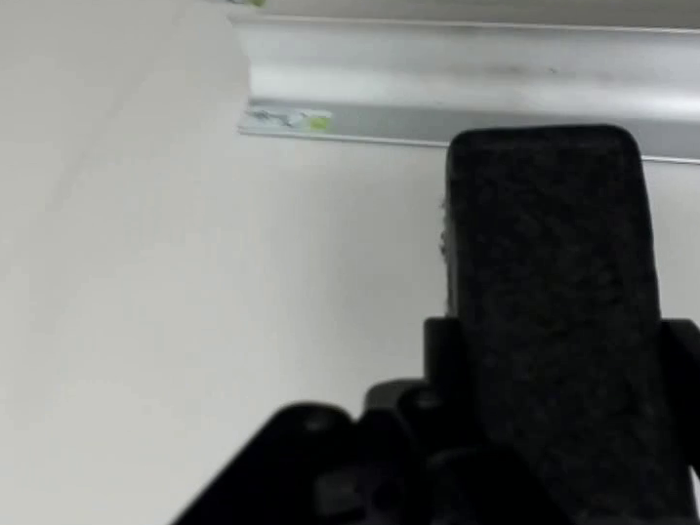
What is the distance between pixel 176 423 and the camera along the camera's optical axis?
30.8 centimetres

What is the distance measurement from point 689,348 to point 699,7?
371mm

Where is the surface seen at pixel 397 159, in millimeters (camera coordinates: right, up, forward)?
(25, 53, 372)

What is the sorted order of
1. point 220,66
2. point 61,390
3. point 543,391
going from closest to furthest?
point 543,391 < point 61,390 < point 220,66

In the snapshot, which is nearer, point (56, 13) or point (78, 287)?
point (78, 287)

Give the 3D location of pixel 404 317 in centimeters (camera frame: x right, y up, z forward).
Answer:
(2.5, -2.5, 31.8)

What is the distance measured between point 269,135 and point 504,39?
0.443 ft

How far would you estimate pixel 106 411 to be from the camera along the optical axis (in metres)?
0.32

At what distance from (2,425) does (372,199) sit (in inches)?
7.62

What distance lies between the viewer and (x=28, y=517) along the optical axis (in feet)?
0.97

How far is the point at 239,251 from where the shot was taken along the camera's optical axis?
35.7cm

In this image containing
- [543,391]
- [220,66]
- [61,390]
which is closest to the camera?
[543,391]

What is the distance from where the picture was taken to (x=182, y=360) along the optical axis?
32.6 cm

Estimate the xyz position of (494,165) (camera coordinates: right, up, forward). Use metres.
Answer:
(0.034, 0.023, 0.167)

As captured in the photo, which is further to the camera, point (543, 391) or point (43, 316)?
point (43, 316)

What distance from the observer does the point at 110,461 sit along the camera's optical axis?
0.30m

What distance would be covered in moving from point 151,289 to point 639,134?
25.3 centimetres

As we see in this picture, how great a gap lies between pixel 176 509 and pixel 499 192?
0.20 meters

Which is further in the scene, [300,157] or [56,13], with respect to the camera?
[56,13]

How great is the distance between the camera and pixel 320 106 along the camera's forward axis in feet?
1.31

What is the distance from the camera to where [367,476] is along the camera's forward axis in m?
0.12

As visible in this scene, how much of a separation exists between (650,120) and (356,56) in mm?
154

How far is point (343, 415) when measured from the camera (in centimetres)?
12.0
